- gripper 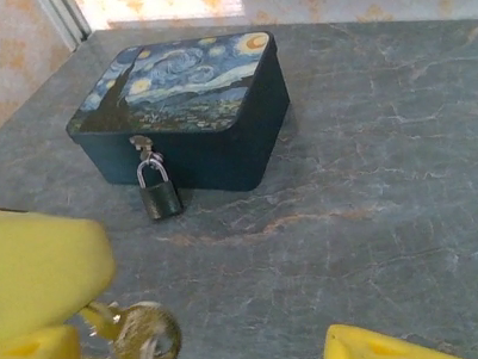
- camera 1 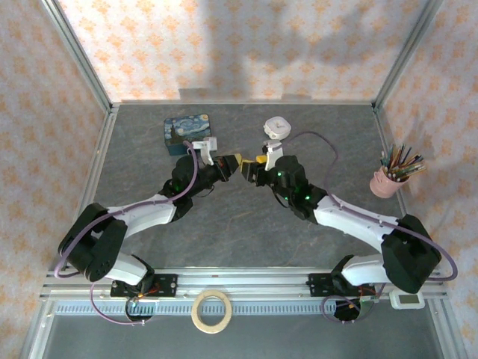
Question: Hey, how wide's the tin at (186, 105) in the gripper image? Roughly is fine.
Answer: 20 centimeters.

